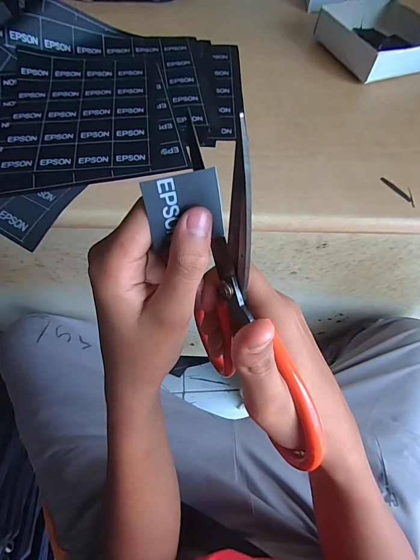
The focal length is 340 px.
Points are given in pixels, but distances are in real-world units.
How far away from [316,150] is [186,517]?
437 millimetres

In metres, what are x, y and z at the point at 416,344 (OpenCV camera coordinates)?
(0.300, 0.094, 0.486)

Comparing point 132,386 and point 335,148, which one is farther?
point 335,148

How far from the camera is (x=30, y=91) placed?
0.42 meters

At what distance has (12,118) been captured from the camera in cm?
39.3

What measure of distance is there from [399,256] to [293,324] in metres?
0.32

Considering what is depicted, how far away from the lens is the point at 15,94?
0.41m

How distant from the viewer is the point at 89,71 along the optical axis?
0.44 meters

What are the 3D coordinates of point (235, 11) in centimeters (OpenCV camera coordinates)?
(4.2, -44.4, 55.5)

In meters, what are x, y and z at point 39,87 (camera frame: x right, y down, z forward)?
(-0.215, -0.242, 0.422)

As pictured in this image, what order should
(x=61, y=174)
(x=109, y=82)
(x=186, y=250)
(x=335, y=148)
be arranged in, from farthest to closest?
(x=109, y=82)
(x=335, y=148)
(x=61, y=174)
(x=186, y=250)

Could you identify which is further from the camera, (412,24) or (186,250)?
(412,24)

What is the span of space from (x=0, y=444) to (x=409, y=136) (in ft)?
2.60

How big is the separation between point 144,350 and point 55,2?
1.625ft

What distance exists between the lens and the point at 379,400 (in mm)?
456

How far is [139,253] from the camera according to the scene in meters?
0.17

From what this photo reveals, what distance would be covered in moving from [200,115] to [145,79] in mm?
100

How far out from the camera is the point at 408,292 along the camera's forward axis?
20.67 inches

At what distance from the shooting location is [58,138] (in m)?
0.38

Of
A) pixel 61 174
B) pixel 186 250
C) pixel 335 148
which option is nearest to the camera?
pixel 186 250

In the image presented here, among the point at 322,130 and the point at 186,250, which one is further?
the point at 322,130

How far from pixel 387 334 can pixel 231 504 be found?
1.145ft

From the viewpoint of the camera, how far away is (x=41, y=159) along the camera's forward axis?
363 mm
